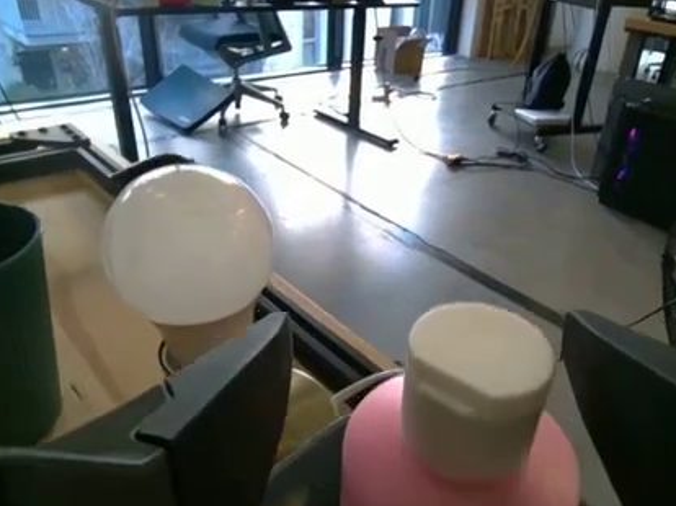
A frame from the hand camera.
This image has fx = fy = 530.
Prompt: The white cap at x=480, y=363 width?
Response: about 2.4 centimeters

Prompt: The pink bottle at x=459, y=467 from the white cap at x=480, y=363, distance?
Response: about 1.9 centimeters

